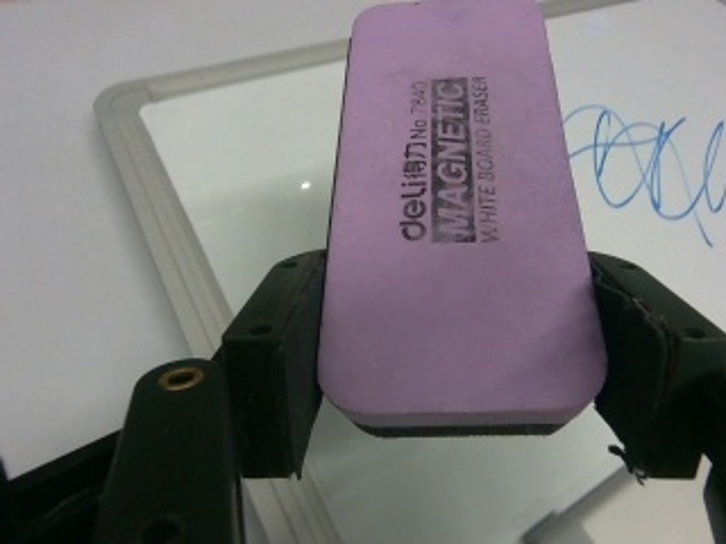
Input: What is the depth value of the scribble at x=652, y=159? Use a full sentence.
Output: The scribble at x=652, y=159 is at a depth of 24.3 centimeters.
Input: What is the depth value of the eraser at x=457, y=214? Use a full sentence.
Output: The eraser at x=457, y=214 is at a depth of 9.2 centimeters.
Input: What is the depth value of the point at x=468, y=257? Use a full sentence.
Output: The point at x=468, y=257 is at a depth of 8.8 centimeters.
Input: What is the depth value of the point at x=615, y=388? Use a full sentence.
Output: The point at x=615, y=388 is at a depth of 7.9 centimeters.
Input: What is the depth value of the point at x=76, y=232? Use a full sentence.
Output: The point at x=76, y=232 is at a depth of 20.0 centimeters.
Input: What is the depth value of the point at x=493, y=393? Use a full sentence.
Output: The point at x=493, y=393 is at a depth of 7.8 centimeters.
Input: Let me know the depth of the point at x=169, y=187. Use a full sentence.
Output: The range from the camera to the point at x=169, y=187 is 21.1 centimeters.
